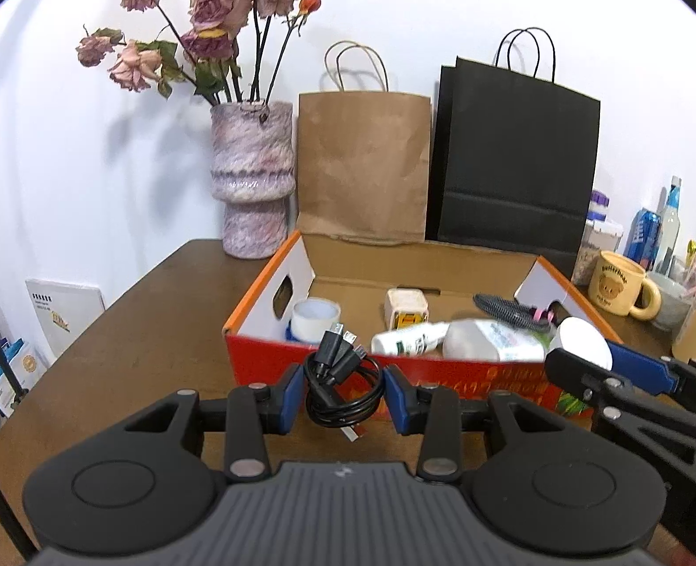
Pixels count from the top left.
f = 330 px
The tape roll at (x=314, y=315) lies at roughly 12.1 inches from the camera.
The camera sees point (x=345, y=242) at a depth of 16.4 inches.
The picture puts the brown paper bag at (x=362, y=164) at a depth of 18.7 inches.
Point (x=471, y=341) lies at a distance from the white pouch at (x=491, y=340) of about 0.7 inches.
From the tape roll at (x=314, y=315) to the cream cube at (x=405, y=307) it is 3.7 inches.
